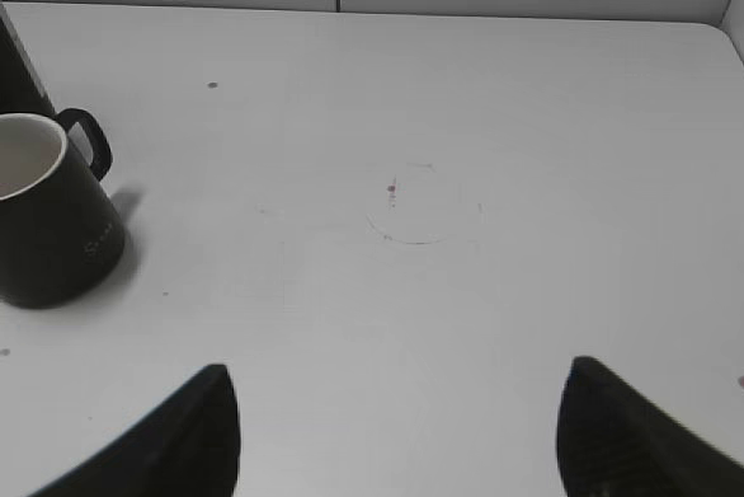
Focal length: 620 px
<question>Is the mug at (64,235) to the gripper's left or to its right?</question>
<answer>Left</answer>
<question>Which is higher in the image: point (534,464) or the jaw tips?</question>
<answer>The jaw tips</answer>
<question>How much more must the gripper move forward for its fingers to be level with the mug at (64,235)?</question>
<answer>Approx. 0.249 m</answer>
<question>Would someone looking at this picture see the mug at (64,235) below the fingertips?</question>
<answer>No</answer>
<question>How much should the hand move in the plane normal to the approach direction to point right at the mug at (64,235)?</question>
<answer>Left 0.193 m, then down 0.054 m</answer>
